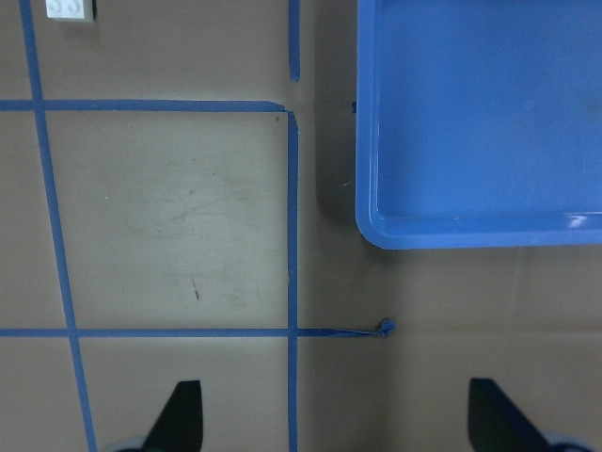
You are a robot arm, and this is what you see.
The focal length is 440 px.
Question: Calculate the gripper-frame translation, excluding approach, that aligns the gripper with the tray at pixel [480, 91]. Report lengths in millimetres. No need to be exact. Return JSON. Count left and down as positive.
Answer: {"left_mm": -153, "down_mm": -158}

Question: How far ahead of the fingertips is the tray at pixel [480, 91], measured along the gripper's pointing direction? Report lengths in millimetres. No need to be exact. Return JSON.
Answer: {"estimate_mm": 264}

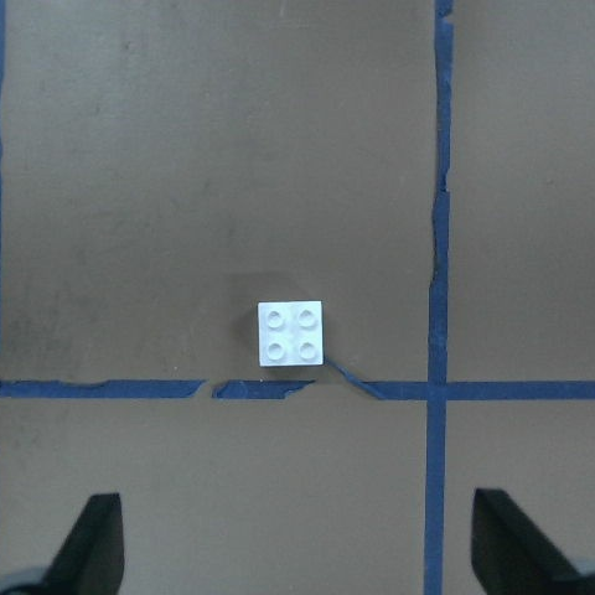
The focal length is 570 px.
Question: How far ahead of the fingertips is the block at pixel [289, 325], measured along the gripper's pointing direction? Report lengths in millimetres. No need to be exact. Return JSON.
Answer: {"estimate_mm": 126}

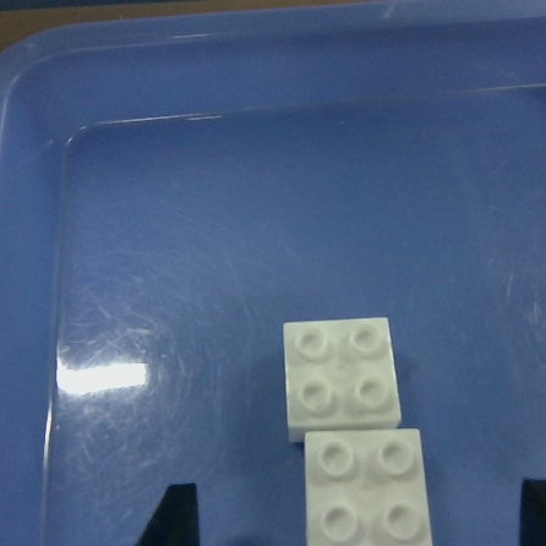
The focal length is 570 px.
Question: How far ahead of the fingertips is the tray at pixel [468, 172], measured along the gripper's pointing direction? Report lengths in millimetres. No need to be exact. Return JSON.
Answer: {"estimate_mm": 71}

